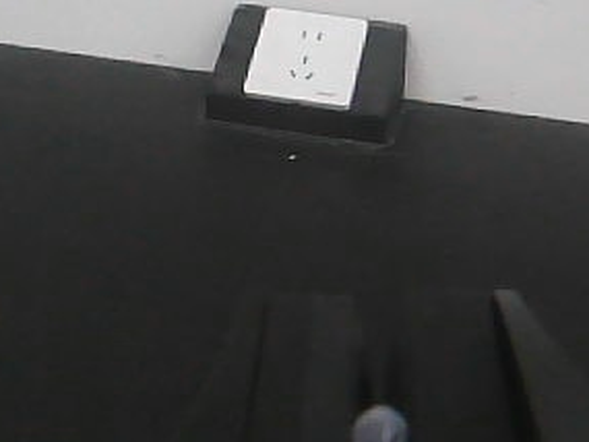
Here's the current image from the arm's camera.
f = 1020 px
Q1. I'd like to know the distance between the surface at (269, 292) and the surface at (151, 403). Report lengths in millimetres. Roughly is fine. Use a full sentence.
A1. In the real scene, the surface at (269, 292) and the surface at (151, 403) are separated by 111 mm, point to point.

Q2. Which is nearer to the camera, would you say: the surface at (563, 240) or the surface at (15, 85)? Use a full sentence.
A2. Checking the surface at (563, 240) against the surface at (15, 85), the one with less depth is the surface at (563, 240).

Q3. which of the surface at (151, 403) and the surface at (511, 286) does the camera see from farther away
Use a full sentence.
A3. Between the surface at (511, 286) and the surface at (151, 403), the one that lies farther from the camera is the surface at (511, 286).

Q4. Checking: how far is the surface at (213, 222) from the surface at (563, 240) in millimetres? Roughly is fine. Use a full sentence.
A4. distance from the surface at (213, 222) to the surface at (563, 240) is roughly 234 mm

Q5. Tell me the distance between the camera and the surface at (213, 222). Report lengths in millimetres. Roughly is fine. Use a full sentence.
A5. In camera coordinates, the surface at (213, 222) has a depth of 684 mm.

